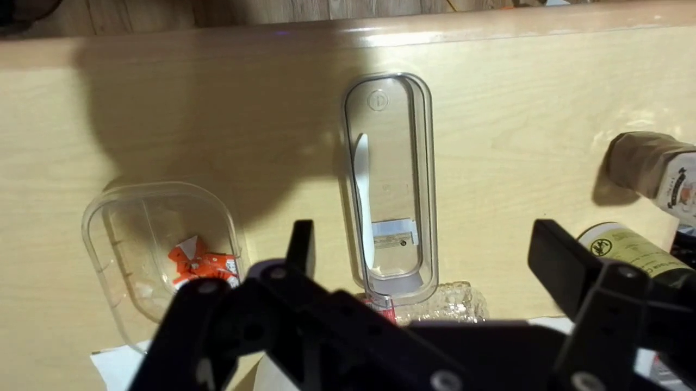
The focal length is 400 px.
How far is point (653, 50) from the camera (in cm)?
40.3
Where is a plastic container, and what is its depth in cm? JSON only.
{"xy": [141, 218], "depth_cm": 43.2}
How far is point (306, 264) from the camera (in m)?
0.13
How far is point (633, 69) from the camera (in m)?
0.41
